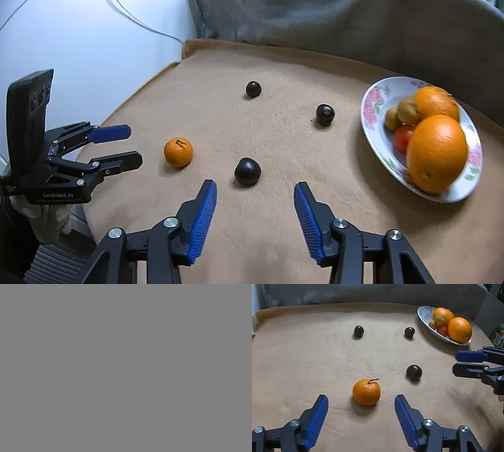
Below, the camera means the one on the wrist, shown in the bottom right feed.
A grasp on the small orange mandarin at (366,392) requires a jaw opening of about 0.036 meters.
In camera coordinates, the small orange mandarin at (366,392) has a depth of 0.158 meters.
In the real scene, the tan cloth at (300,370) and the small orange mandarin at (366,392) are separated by 0.118 meters, point to point.
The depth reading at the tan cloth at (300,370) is 0.201 meters.
